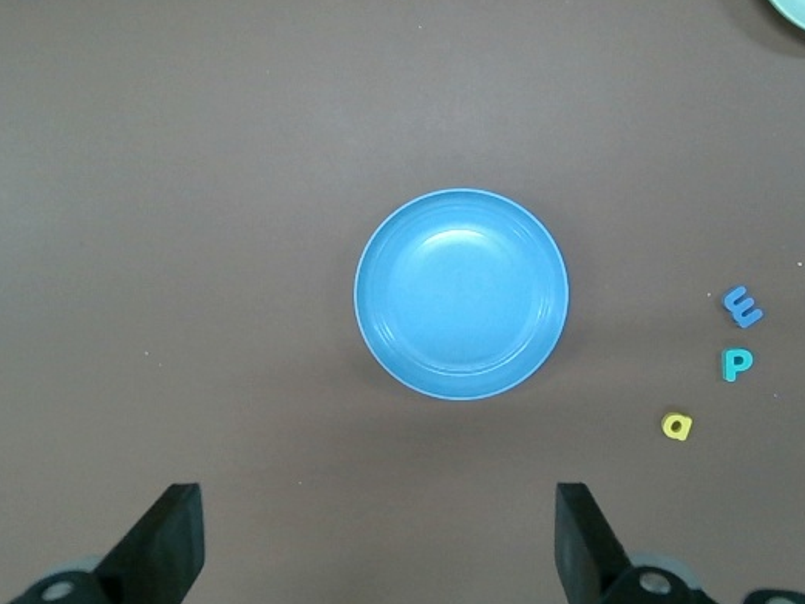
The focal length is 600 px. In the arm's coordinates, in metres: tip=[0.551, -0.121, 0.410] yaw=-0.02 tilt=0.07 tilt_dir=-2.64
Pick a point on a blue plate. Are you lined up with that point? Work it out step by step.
Blue plate: pixel (461, 275)
Going straight down, the gripper lands at: (434, 283)
Gap right in the picture ≈ 0.026 m
Gap up in the picture ≈ 0.007 m
Picture right, in the arm's axes = (cos(yaw), sin(yaw)) = (cos(-0.02), sin(-0.02)) = (1.000, -0.020)
Picture up, in the arm's axes = (-sin(yaw), cos(yaw)) = (0.020, 1.000)
Move = gap right · picture right + gap up · picture up = 0.026 · (1.000, -0.020) + 0.007 · (0.020, 1.000) = (0.026, 0.006) m
Goal = tip + move = (0.551, -0.121) + (0.026, 0.006) = (0.577, -0.115) m
Length of the move = √(0.026² + 0.006²) = 0.027 m
Lined up (within 0.02 m)? 0.027 ≥ 0.02, so no
